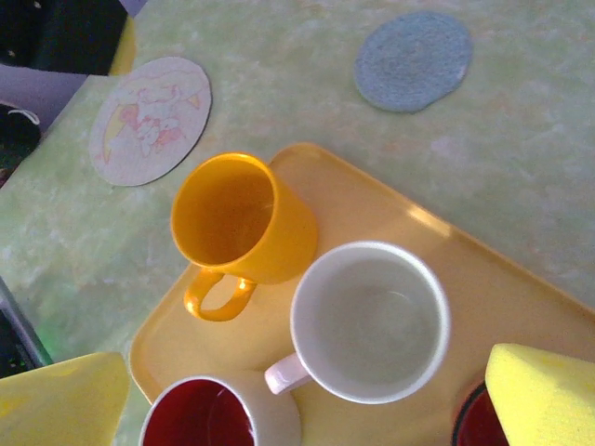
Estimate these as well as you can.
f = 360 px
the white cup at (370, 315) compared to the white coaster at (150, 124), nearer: the white cup
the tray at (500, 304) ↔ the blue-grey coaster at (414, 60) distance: 22.5 centimeters
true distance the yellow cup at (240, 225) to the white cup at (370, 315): 13.7 centimeters
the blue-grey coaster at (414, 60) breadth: 10.9 centimeters
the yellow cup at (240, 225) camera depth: 32.7 centimeters
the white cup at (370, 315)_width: 8.0 centimeters
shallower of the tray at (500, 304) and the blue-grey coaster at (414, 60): the tray
